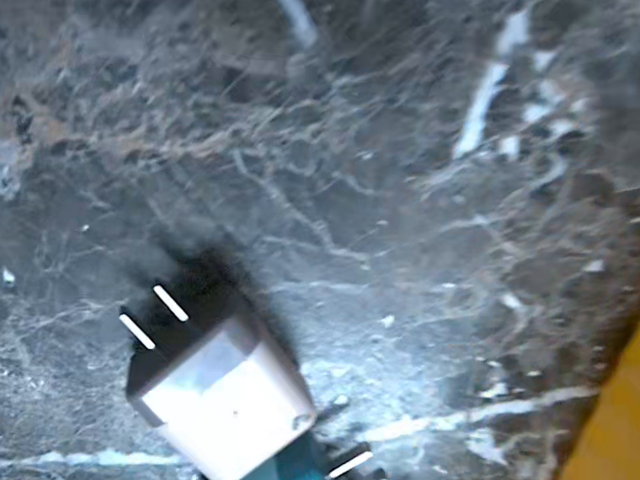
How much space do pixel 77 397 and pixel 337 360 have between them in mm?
88

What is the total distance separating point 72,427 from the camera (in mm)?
178

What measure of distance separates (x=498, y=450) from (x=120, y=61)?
0.181m

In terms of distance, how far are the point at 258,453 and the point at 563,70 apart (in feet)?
0.457

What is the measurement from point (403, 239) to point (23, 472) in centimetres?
14.9

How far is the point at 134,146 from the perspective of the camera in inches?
6.38

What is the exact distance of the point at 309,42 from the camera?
166mm

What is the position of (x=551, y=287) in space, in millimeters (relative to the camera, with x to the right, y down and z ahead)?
(78, 17, 201)

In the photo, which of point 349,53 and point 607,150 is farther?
point 607,150

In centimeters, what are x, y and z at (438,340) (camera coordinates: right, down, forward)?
(4.0, 3.4, 19.8)

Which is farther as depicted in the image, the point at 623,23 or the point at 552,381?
the point at 552,381

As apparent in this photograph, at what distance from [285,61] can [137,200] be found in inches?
2.19

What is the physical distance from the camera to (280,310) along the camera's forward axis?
184 mm

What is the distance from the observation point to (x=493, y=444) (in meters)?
0.214

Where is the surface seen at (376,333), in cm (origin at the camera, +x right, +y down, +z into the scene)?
(1.9, 3.1, 19.3)

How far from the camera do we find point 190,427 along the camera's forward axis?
15.5cm

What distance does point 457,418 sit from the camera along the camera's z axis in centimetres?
20.8

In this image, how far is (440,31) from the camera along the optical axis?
0.172m

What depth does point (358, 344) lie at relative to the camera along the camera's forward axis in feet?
0.631

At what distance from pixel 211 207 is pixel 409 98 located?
0.213ft

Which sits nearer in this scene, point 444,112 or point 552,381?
point 444,112
